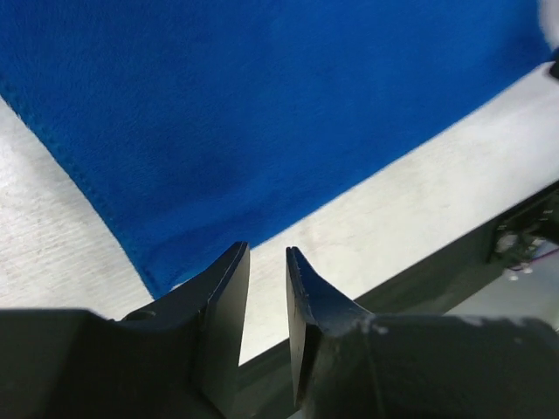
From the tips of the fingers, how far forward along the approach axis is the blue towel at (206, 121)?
That'd be 2.0 inches.
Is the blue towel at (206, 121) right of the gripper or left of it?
Left.
